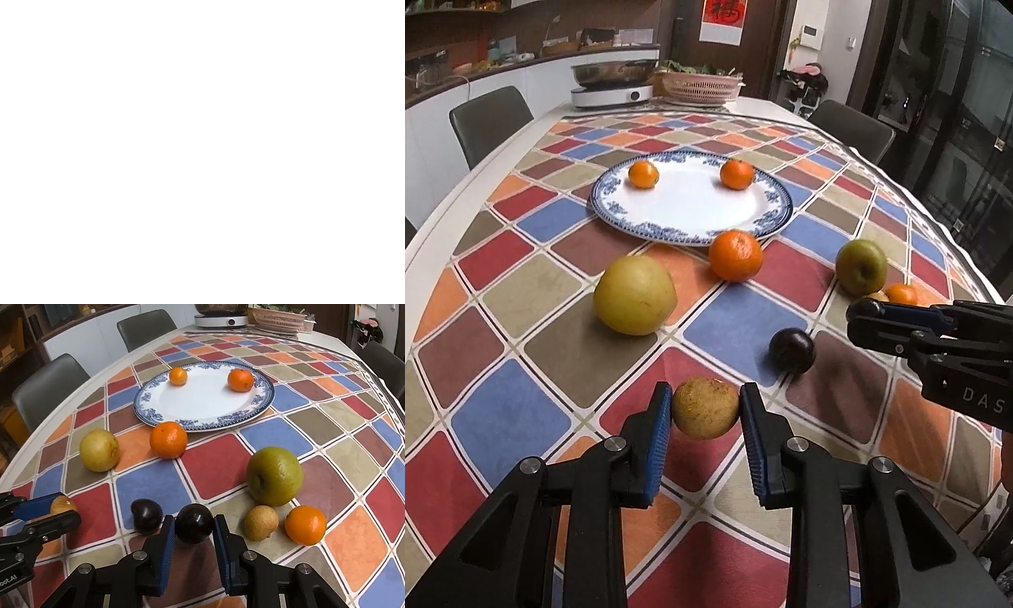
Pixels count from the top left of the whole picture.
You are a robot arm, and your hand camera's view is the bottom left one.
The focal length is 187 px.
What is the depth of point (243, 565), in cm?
7.3
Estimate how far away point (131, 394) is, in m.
0.317
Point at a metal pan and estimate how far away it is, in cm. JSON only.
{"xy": [222, 313], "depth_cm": 56.4}
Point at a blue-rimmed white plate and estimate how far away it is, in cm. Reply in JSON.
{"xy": [263, 399], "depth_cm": 22.9}
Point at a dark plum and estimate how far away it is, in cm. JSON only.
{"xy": [194, 522], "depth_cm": 11.0}
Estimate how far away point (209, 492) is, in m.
0.171
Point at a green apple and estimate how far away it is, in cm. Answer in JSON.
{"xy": [274, 476], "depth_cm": 12.5}
